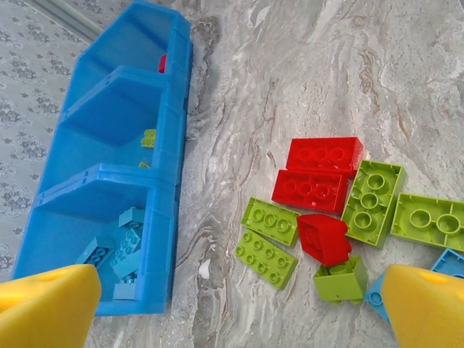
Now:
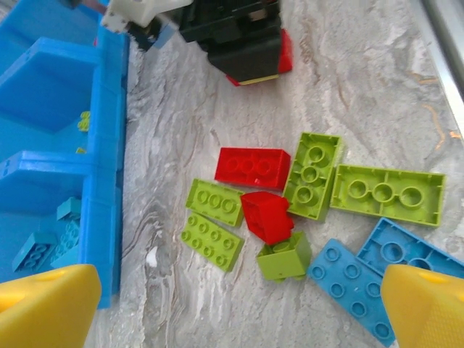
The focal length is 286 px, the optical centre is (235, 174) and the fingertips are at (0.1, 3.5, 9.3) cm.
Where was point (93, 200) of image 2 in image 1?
[156, 211]
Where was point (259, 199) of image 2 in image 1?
[318, 221]
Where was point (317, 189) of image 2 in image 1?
[376, 216]
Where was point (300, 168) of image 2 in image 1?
[358, 194]
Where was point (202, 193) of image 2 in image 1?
[257, 211]
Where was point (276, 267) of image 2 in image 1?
[333, 289]
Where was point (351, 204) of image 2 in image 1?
[411, 233]
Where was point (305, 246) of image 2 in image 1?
[362, 271]
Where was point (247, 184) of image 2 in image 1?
[303, 206]
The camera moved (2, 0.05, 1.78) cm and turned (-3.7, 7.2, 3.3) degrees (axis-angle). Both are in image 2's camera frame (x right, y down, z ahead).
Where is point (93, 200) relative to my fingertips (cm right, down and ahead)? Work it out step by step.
Same point in image 1: (156, 211)
Lens distortion: small
Without the rotation = (156, 211) rotated by (3.7, -7.2, -3.3) degrees = (118, 199)
Parallax in x = 118 - 93 = 25 px
Pixels from centre = 118 - 235 = -117 px
Depth = (focal length * move right - pixels from centre * move ahead) / parallax = (286 * 2 - (-117) * 1.78) / 25 = (572 - (-208.26)) / 25 = 780.26 / 25 = 31.2 cm
Right of the camera = (x - centre x) * depth / focal length = (93 - 235) * 31.2 / 286 = -15.5 cm
Down from the camera = (y - centre y) * depth / focal length = (200 - 174) * 31.2 / 286 = 2.8 cm
Offset = (right, down, depth) - fingertips = (-15.5, 2.8, 31.2) - (0.1, 3.5, 9.3) = (-15.6, -0.7, 21.9) cm
Would closing now pinch that exact spot? no
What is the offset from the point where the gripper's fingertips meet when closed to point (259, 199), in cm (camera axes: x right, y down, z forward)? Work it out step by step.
Same point in image 1: (318, 221)
Lens distortion: small
Without the rotation = (318, 221) rotated by (3.7, -7.2, -3.3) degrees = (282, 197)
Parallax in x = 282 - 259 = 23 px
Pixels from centre = 282 - 235 = 47 px
Depth = (focal length * move right - pixels from centre * move ahead) / parallax = (286 * 2 - 47 * 1.78) / 23 = (572 - 83.66) / 23 = 488.34 / 23 = 21.2 cm
Right of the camera = (x - centre x) * depth / focal length = (259 - 235) * 21.2 / 286 = 1.8 cm
Down from the camera = (y - centre y) * depth / focal length = (199 - 174) * 21.2 / 286 = 1.9 cm
Offset = (right, down, depth) - fingertips = (1.8, 1.9, 21.2) - (0.1, 3.5, 9.3) = (1.7, -1.6, 11.9) cm
Would closing now pinch that exact spot? no
